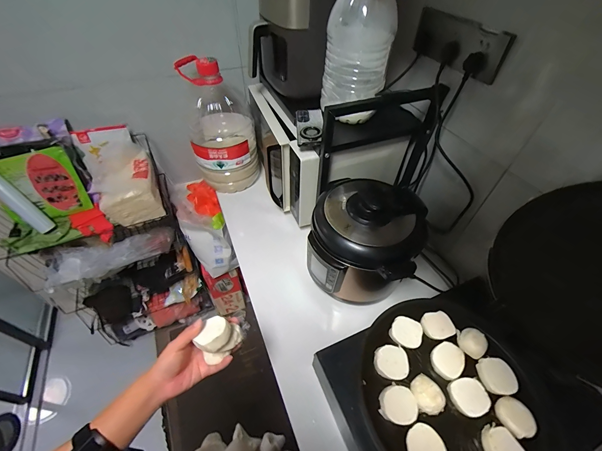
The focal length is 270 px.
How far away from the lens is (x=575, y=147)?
0.532 metres

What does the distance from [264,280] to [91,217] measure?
0.629 m

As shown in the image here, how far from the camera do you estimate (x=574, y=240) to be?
51.1 cm

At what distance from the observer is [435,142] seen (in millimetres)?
745

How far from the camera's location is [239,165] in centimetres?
95.3

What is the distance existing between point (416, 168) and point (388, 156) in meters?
0.099

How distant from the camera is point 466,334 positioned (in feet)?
1.830

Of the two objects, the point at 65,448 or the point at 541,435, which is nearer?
the point at 65,448

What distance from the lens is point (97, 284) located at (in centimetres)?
120.4

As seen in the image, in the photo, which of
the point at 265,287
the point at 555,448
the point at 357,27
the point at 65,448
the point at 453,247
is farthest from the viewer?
the point at 265,287

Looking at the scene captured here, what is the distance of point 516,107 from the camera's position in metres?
0.563

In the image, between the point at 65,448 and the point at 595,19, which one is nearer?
the point at 65,448

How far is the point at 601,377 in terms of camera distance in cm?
45.5

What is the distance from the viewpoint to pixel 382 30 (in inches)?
24.40

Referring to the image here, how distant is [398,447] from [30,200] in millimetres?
1196

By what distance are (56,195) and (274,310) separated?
2.663ft

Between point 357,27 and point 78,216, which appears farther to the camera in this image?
point 78,216

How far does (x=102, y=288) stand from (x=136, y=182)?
64.5cm

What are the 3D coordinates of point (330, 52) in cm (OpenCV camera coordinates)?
(7.4, -42.8, 67.5)

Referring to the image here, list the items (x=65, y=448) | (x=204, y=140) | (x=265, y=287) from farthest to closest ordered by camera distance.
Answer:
(x=204, y=140), (x=265, y=287), (x=65, y=448)

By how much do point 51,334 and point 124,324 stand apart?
0.403 meters

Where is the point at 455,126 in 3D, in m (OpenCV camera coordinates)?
(0.384, -0.247, 0.682)

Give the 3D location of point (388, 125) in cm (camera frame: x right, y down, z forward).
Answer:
(24.9, -28.5, 77.9)
